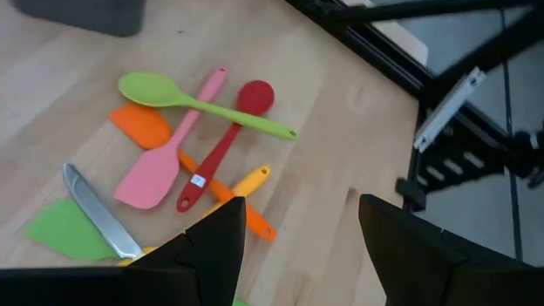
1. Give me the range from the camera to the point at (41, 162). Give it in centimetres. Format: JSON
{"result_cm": 24.2}
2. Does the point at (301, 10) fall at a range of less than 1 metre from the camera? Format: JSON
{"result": true}
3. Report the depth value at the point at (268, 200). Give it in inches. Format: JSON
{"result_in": 12.5}
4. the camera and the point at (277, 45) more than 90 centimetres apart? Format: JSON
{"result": false}
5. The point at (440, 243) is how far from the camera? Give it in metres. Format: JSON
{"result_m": 0.066}
